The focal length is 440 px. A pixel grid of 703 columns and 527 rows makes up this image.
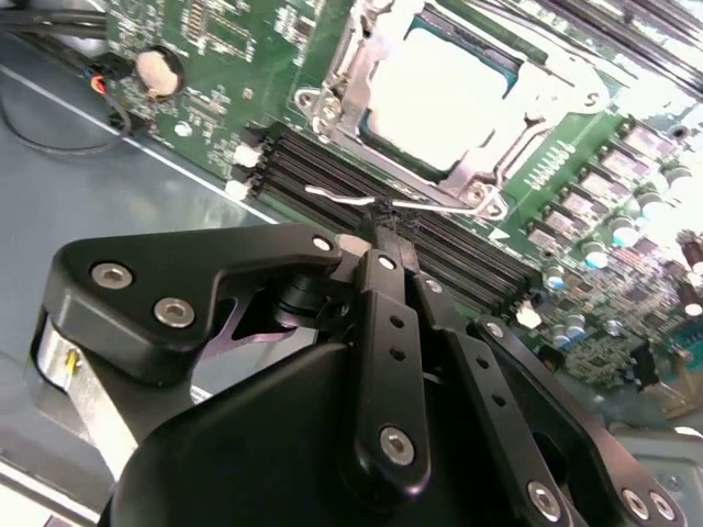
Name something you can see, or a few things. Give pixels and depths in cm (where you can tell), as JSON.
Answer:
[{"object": "silvery metal cpu cover", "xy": [337, 68], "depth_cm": 16.7}, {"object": "thin silver wire locking lever", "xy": [330, 195]}, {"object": "silvery square cpu", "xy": [439, 93], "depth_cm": 15.9}]

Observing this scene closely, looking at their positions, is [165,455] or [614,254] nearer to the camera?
[165,455]

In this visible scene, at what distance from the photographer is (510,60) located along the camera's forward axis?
147mm

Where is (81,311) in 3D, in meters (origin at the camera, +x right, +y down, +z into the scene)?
(-0.040, 0.008, 0.065)

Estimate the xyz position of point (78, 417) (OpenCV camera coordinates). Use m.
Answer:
(-0.047, 0.027, 0.075)

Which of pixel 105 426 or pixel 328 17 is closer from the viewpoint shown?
pixel 105 426

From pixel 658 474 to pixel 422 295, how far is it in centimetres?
13.1

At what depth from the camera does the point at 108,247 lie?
0.248 ft

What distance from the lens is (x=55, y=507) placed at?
4.64 inches

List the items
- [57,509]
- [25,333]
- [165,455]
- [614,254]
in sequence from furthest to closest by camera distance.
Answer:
[614,254]
[25,333]
[57,509]
[165,455]

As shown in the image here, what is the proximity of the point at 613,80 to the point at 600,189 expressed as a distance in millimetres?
38

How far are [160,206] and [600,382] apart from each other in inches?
9.51

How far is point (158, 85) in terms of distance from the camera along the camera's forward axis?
196mm

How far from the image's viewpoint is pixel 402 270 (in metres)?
0.122

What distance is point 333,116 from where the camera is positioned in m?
0.179

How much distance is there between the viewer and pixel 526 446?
2.92 inches

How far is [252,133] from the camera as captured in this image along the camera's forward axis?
18.3 cm

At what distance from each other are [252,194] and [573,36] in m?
0.143
